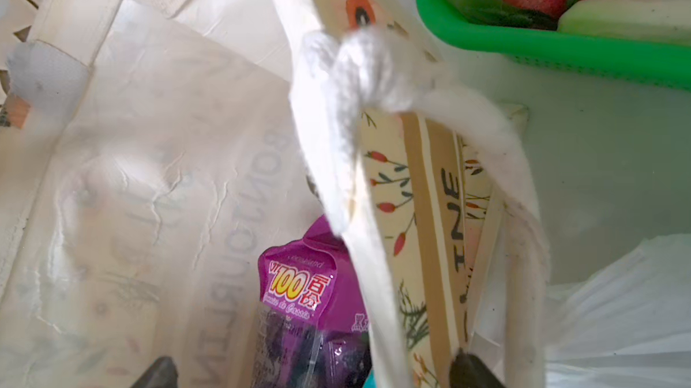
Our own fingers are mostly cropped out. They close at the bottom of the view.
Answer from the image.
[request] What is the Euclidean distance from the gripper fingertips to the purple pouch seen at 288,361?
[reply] 15.5 centimeters.
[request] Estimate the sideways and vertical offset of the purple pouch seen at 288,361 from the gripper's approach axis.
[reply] Left 1.5 centimeters, down 12.1 centimeters.
